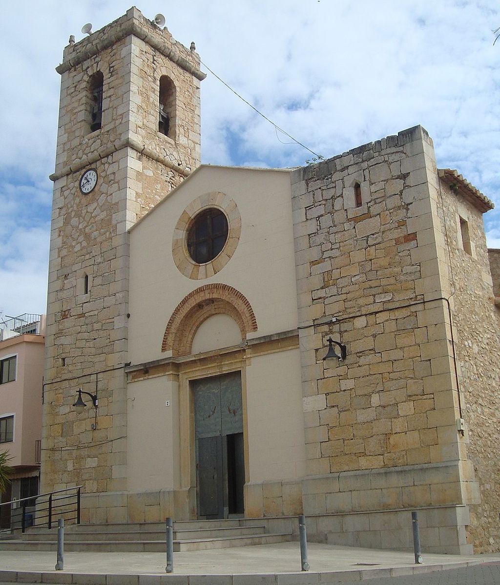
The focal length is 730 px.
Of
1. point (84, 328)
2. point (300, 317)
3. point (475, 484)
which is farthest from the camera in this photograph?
point (84, 328)

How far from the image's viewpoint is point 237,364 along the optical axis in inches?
657

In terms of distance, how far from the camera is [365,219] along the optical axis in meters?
14.9

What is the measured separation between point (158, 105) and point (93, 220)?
4.22 metres

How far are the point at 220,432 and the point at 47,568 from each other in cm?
630

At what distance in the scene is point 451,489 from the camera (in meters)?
12.6

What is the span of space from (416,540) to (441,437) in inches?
110

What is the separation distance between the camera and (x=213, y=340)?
17438 millimetres

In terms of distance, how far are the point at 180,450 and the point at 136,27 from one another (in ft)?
40.9

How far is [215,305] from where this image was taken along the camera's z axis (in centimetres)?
1747

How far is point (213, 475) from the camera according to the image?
16.7 metres

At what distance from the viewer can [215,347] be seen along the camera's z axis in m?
17.3

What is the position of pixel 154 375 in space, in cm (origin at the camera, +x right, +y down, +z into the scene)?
(-236, 203, 1788)

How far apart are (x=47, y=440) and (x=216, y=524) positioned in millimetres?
6670

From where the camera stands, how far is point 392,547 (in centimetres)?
1289

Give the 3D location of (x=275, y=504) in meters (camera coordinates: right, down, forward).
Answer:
(0.51, 4.33, 14.91)

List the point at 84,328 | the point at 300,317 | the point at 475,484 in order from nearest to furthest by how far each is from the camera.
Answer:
1. the point at 475,484
2. the point at 300,317
3. the point at 84,328

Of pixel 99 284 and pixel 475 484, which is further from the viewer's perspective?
pixel 99 284

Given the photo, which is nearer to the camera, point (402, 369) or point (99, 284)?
point (402, 369)

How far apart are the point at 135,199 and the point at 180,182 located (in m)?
1.36

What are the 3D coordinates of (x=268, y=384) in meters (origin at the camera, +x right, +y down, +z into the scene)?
(0.40, 1.99, 15.72)

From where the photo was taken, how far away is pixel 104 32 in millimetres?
22219

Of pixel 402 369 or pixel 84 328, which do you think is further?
pixel 84 328
